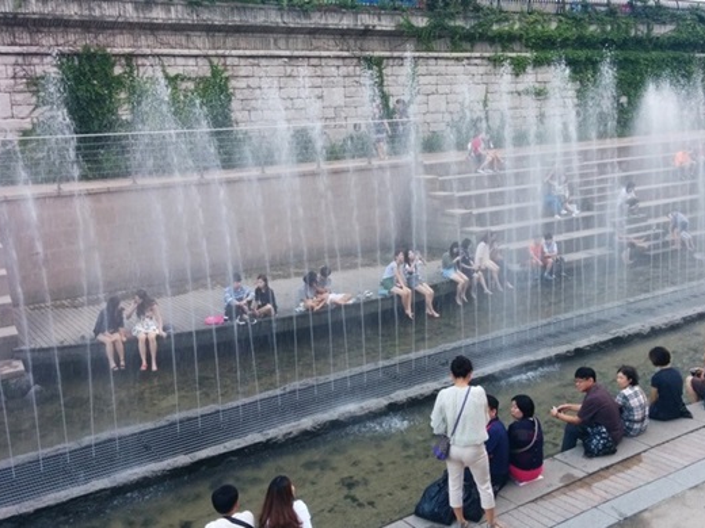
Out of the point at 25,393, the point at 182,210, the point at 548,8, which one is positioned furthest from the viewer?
the point at 548,8

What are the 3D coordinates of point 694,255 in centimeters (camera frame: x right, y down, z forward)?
(793, -20, 1704)

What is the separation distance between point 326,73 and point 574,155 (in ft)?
24.1

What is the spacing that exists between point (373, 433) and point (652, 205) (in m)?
13.3

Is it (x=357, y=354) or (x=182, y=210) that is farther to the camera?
(x=182, y=210)

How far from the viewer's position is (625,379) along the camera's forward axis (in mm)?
6948

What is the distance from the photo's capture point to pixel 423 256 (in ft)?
53.7

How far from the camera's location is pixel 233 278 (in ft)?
37.6

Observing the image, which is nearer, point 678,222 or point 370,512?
point 370,512

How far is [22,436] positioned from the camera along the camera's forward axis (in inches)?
332

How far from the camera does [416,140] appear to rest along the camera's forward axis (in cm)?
2217

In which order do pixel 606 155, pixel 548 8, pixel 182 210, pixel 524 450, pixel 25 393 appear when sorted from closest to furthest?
pixel 524 450
pixel 25 393
pixel 182 210
pixel 606 155
pixel 548 8

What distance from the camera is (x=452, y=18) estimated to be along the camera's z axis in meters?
23.8

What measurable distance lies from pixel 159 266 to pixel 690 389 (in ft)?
33.1

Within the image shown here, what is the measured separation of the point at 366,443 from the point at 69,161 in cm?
1024

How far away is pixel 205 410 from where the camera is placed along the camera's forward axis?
8.58m

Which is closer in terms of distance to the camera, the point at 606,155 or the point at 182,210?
the point at 182,210

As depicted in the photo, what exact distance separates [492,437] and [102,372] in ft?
20.4

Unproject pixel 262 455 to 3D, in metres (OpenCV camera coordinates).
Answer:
(-0.93, 1.98, 7.69)

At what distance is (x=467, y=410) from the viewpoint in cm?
541

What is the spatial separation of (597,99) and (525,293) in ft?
53.3

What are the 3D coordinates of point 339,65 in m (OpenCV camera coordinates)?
(-0.37, -5.72, 21.35)

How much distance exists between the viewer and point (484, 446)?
573cm
